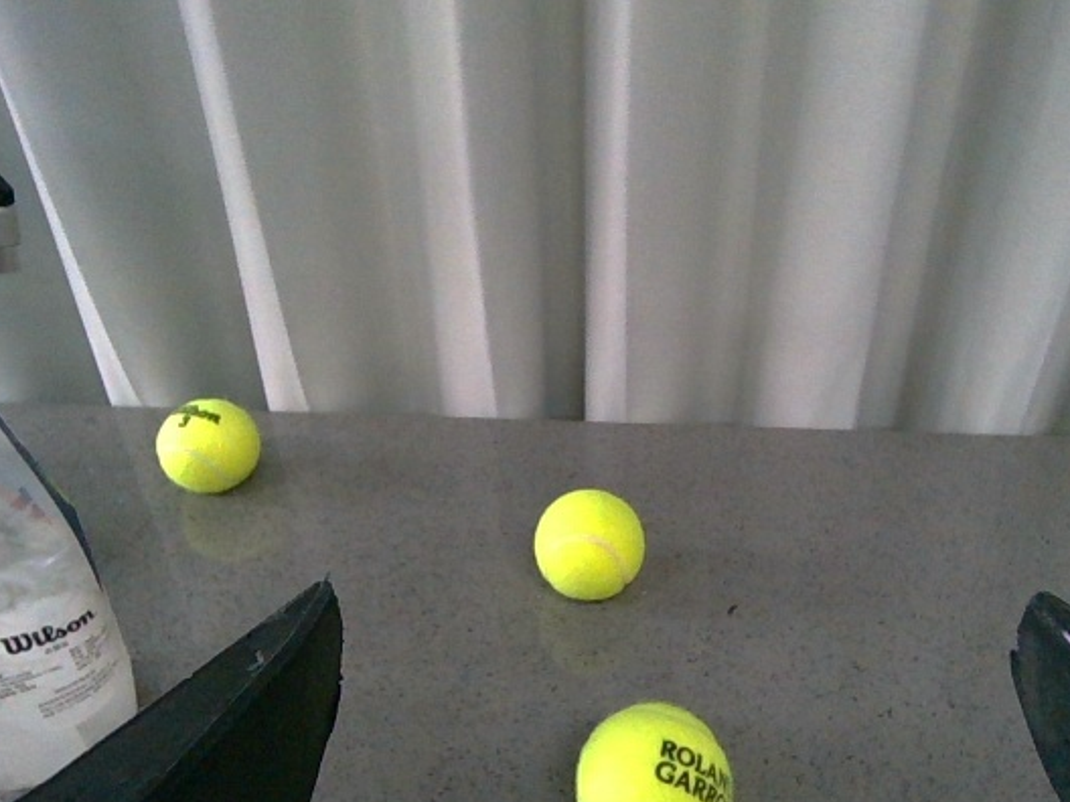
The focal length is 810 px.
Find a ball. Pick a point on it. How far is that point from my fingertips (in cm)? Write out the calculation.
Where the fingertips would meet: pixel (661, 610), depth ~ 10.0 cm
Ball: pixel (653, 778), depth ~ 32.4 cm
Ahead = object depth - fingertip depth = 32.4 - 10.0 = 22.4 cm
Right of the fingertips ~ 1.4 cm
Down from the fingertips ~ 11.9 cm
Distance = sqrt(ahead**2 + right**2 + down**2) = sqrt(22.4**2 + 1.4**2 + 11.9**2) = 25.4 cm
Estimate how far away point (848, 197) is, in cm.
59.9
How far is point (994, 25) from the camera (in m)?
0.568
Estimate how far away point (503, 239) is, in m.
0.635
